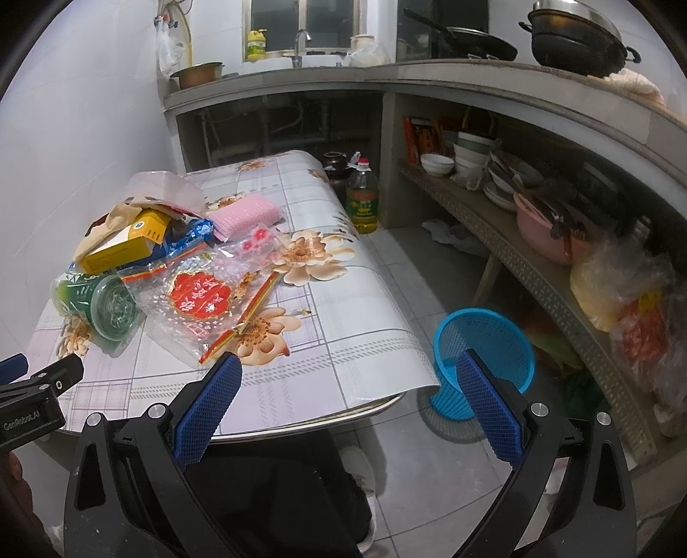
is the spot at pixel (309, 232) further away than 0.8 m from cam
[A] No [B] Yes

A

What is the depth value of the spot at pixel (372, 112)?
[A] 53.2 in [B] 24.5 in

A

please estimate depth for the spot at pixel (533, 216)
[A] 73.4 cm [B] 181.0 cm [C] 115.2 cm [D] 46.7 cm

D

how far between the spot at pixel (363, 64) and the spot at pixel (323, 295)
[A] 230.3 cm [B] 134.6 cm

B

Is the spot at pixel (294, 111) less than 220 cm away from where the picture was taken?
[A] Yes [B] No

A

